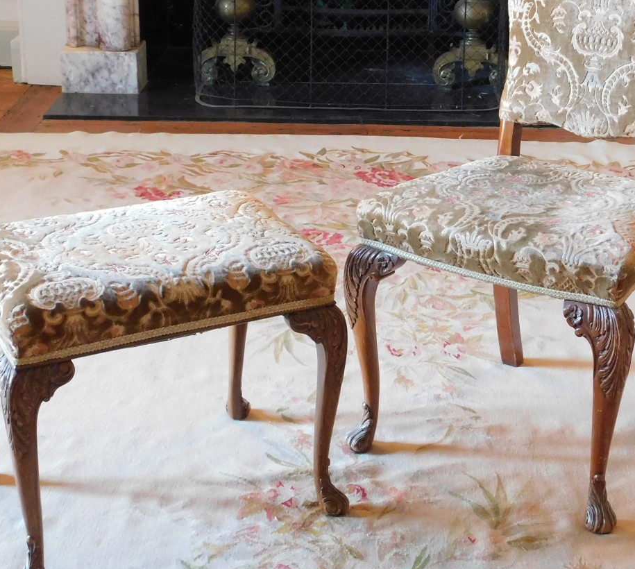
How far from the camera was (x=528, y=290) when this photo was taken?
1.47 m

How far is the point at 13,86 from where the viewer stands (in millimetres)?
3911

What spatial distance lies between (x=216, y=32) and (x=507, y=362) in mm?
2422

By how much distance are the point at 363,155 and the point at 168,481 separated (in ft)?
5.64

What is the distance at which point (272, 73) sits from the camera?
12.6ft

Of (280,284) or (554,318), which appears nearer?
(280,284)

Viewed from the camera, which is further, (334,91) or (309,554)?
(334,91)

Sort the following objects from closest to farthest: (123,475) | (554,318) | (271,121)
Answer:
(123,475) → (554,318) → (271,121)

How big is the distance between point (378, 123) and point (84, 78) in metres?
1.09

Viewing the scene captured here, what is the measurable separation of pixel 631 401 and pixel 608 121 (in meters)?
0.51

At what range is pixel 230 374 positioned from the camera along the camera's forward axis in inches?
68.5

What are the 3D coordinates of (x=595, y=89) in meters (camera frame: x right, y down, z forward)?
(0.45, -0.32, 1.67)

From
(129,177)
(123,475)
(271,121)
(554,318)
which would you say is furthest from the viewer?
(271,121)

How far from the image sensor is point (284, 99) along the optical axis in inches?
145

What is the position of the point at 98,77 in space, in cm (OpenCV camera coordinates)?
(-79, -74, 372)

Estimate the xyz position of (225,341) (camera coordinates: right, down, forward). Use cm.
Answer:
(-18, 11, 206)

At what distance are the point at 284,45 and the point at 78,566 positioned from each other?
9.57 ft

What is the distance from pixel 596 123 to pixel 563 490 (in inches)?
23.3

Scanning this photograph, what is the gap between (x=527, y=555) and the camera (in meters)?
1.46

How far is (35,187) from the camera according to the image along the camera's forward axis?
284 centimetres

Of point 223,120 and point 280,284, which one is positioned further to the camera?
point 223,120

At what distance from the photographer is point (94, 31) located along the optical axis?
12.2 ft

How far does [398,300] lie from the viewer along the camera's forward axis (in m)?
2.23
